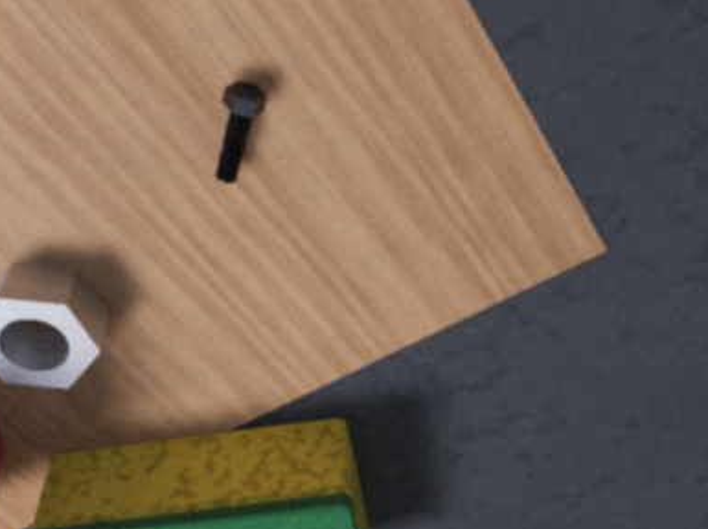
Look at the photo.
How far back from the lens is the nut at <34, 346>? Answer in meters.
0.25 meters
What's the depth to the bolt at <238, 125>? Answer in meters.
0.21 meters
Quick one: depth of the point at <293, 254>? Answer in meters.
0.25 meters
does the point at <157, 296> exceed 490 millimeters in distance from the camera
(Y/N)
N
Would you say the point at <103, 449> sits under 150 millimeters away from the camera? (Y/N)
N
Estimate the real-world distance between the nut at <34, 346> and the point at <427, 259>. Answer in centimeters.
12 centimeters
